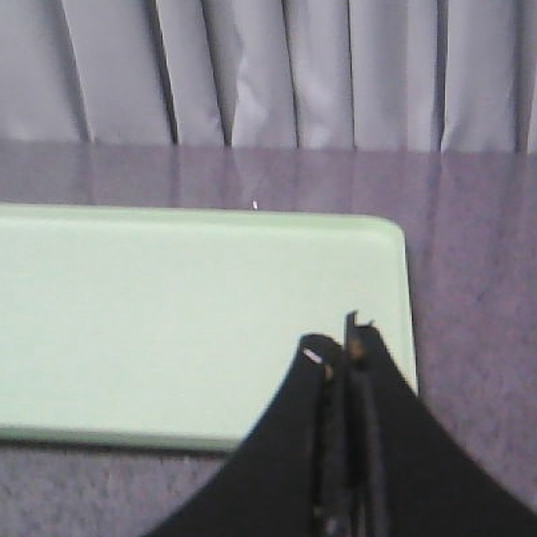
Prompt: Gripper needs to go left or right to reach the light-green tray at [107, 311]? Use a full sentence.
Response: The lateral correction needed for the light-green tray at [107, 311] is to the left.

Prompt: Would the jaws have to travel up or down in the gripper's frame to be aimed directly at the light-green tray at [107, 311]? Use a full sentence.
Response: For pointing at the light-green tray at [107, 311], the required vertical shift in the gripper frame is down.

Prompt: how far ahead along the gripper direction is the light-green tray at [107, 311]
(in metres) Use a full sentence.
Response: In the pointing direction, the distance still to close between the jaws and the light-green tray at [107, 311] is 0.262 m.

